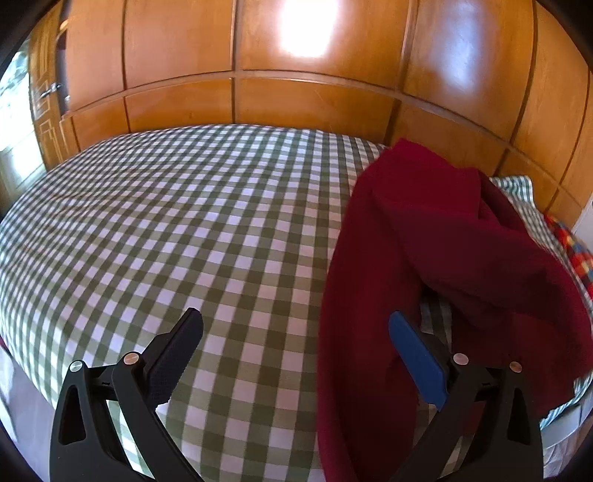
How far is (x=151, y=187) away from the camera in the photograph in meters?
0.307

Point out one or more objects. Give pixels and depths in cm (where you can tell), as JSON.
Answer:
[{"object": "dark red garment", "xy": [426, 223]}, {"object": "door", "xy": [41, 96]}, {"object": "green-and-white checked sheet", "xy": [185, 223], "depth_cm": 25.7}]

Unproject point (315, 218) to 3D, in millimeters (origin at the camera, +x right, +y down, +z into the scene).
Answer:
(24, -37, 280)

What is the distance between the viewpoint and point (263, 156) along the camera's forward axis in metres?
0.392

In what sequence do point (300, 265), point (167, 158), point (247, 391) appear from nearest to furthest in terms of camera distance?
point (247, 391) < point (300, 265) < point (167, 158)

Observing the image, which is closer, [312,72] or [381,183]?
[381,183]

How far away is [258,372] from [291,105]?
23.37 inches

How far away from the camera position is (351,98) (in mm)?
478

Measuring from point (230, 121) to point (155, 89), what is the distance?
0.282 meters

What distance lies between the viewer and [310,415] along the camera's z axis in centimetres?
12.8

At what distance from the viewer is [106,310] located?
16.2cm

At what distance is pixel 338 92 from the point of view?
0.473m

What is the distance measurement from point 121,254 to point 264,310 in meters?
0.187

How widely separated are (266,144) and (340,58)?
302 millimetres

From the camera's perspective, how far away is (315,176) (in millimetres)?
353

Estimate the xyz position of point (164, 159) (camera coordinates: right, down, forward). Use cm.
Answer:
(-26.4, -17.8, 37.7)

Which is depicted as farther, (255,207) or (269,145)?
(269,145)

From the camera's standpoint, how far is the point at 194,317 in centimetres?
9.5
